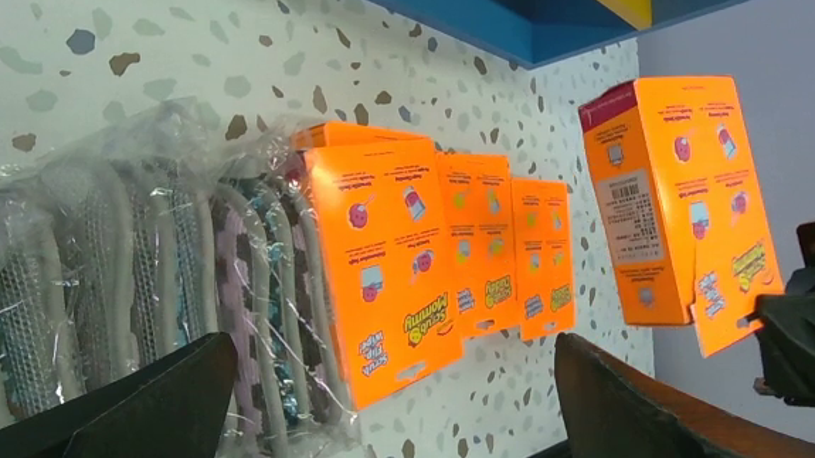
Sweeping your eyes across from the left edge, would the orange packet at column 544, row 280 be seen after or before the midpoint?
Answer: After
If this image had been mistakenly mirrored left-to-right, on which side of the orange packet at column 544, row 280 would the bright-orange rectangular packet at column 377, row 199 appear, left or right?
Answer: Right
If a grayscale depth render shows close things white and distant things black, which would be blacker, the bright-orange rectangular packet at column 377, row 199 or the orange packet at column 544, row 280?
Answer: The orange packet
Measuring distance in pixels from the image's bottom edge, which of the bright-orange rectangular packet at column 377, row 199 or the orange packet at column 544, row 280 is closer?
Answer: The orange packet
